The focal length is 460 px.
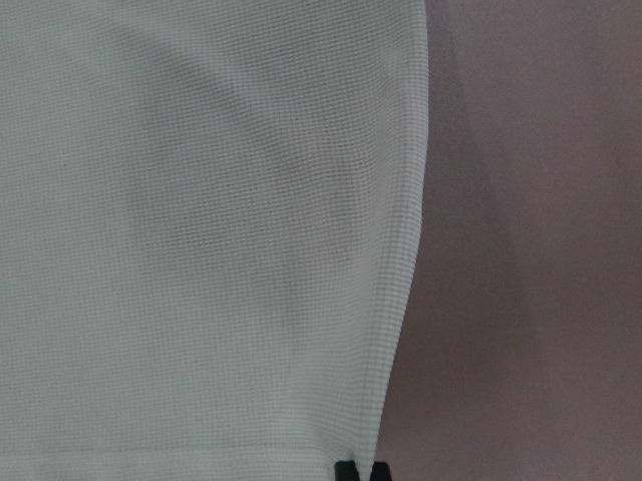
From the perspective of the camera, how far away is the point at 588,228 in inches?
7.66

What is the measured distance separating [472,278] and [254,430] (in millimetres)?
118

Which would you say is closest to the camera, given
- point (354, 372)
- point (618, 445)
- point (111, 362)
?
point (354, 372)

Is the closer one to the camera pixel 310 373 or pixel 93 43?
pixel 310 373

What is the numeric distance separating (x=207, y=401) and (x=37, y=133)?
15.2cm

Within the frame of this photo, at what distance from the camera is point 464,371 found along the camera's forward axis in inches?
7.88

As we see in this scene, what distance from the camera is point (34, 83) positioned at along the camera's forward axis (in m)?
0.23

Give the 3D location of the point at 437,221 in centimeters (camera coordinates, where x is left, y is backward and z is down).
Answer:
(-5.0, -20.2, -0.7)

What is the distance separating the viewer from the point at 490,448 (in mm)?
199

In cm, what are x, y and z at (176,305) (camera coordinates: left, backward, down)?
(6.8, -21.5, 3.1)

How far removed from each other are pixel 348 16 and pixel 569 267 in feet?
0.47

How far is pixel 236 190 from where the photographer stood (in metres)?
0.21

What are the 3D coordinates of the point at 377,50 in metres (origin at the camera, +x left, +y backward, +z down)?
(-0.024, -0.204, -0.083)

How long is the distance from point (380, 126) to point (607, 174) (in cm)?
9.7

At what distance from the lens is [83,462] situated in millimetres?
220

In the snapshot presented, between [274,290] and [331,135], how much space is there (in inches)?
2.90

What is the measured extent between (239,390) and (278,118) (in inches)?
4.89

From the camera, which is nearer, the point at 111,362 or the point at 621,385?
the point at 621,385

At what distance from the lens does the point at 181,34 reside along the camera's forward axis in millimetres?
215

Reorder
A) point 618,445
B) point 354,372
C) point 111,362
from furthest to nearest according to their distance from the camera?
1. point 111,362
2. point 618,445
3. point 354,372

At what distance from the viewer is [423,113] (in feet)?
0.62

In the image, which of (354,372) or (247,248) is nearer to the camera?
(354,372)

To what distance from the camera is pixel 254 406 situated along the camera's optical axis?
209 mm
